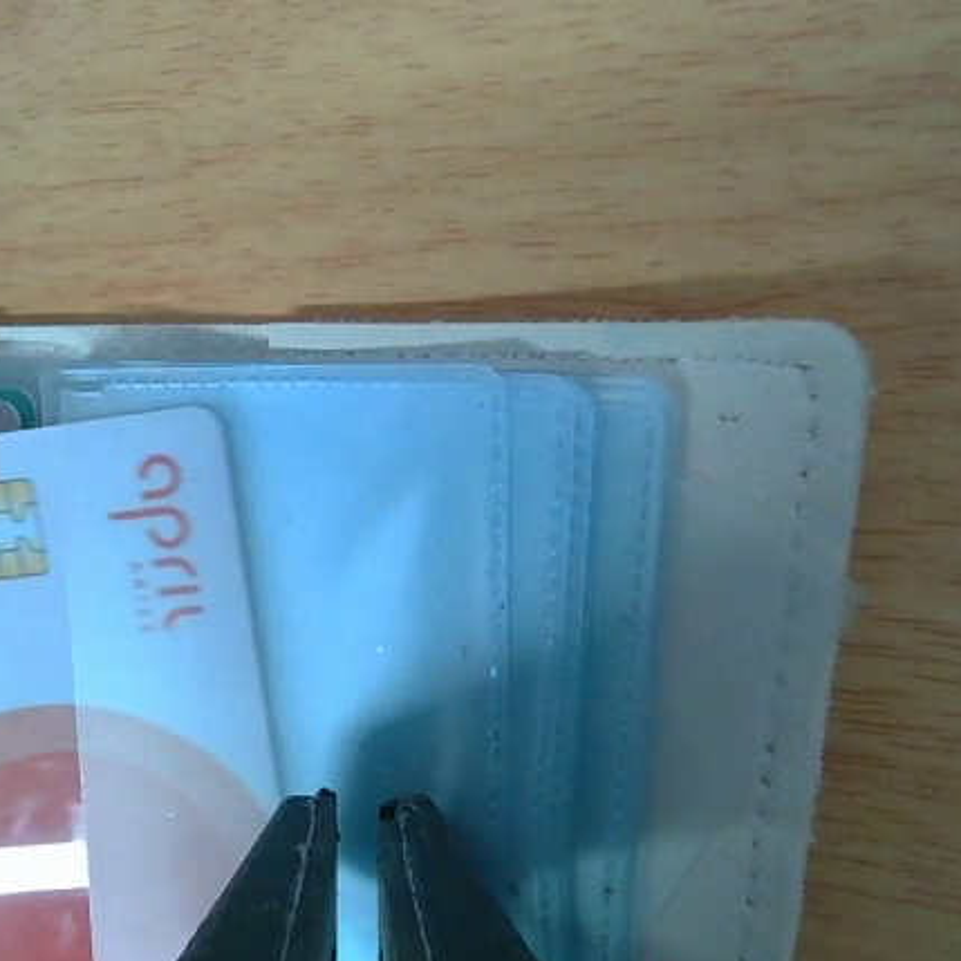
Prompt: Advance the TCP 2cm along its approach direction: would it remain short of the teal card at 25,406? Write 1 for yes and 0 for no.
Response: 1

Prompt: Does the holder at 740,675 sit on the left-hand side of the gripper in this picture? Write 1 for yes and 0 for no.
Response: 0

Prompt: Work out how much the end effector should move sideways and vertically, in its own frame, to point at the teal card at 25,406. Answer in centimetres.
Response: 4.3 to the left, 3.8 up

